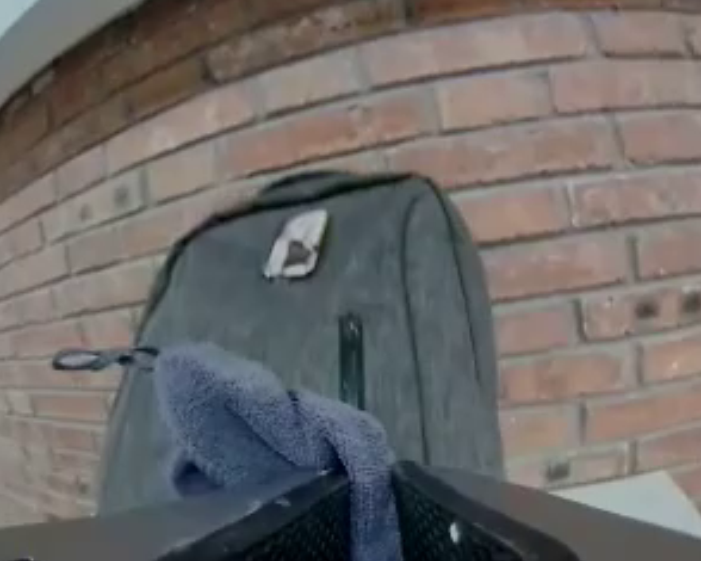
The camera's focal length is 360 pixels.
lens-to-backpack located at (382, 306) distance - 211 millimetres
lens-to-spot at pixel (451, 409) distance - 180 millimetres
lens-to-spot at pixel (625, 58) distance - 280 millimetres
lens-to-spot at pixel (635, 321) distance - 312 millimetres
